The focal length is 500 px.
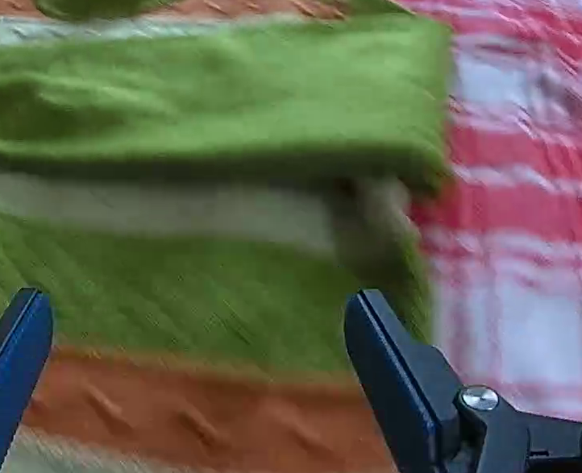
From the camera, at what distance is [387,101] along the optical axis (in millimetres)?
210

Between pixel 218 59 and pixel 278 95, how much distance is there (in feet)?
0.14

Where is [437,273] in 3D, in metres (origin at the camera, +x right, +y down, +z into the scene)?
(0.054, 0.014, 0.176)

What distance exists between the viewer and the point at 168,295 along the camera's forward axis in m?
0.15

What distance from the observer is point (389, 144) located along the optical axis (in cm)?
17.9

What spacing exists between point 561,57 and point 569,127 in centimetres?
7.6

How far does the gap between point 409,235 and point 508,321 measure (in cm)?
5.0

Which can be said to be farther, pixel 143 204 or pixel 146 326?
pixel 143 204

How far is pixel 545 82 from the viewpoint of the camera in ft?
0.87

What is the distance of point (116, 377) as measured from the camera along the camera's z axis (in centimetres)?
13.6

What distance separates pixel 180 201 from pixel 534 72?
0.759ft

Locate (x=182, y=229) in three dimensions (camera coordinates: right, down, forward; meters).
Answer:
(-0.038, -0.002, 0.173)

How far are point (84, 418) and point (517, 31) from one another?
339mm

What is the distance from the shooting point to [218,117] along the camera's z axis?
0.21 m

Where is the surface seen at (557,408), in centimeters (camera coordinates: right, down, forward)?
(9.3, 6.1, 14.5)

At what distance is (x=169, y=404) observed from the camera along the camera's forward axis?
0.437 feet

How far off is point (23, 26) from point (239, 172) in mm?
208

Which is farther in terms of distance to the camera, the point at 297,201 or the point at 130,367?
the point at 297,201

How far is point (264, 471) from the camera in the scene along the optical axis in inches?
4.88

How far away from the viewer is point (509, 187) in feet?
0.69

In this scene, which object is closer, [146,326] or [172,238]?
[146,326]

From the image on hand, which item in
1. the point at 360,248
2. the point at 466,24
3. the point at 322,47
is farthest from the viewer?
the point at 466,24

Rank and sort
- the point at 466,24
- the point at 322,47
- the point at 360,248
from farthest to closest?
the point at 466,24, the point at 322,47, the point at 360,248
